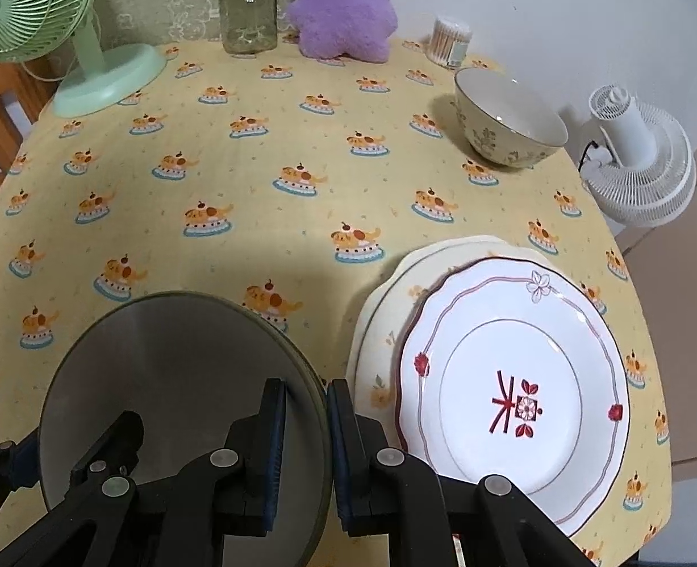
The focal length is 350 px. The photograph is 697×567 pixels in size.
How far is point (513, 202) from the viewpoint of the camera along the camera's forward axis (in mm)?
311

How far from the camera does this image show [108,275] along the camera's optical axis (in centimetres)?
21.7

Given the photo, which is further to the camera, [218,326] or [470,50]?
[470,50]

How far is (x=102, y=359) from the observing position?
4.78 inches

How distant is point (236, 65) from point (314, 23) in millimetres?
113

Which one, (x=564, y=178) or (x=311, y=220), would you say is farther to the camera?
(x=564, y=178)

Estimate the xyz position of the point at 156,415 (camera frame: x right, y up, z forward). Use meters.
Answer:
(-0.086, -0.060, 0.133)

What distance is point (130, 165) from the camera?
0.880ft

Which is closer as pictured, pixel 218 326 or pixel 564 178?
pixel 218 326

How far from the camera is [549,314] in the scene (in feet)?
0.698

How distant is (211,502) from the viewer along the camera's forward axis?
0.190 ft

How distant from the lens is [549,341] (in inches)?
8.43

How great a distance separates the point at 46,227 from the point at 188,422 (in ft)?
0.820

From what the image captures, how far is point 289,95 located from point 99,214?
0.230 m

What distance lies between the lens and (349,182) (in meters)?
0.288

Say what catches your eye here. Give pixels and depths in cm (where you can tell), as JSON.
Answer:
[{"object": "floral bowl", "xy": [511, 120], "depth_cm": 33.1}, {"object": "glass jar", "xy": [248, 6]}, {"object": "white fan", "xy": [639, 162]}, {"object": "table", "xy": [250, 151], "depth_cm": 29.1}, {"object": "cream plate", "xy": [386, 333], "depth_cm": 18.5}]

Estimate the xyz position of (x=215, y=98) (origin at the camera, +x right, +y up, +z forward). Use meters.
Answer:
(-0.139, 0.206, 0.326)

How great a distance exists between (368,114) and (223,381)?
1.017ft
